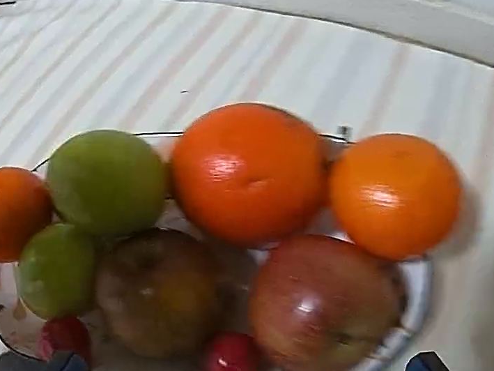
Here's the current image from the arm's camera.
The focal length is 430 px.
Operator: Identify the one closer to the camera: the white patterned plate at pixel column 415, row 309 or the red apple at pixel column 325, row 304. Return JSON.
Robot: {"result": "red apple"}
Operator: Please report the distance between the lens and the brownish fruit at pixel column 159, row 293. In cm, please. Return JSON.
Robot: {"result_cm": 18.8}
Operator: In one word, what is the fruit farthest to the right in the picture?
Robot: Orange
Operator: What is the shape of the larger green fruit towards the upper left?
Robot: The larger green fruit is round.
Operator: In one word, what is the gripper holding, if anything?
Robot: Nothing
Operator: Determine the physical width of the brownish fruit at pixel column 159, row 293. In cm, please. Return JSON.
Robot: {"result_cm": 6.2}
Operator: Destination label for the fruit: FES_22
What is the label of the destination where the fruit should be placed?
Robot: The destination label is FES_22.
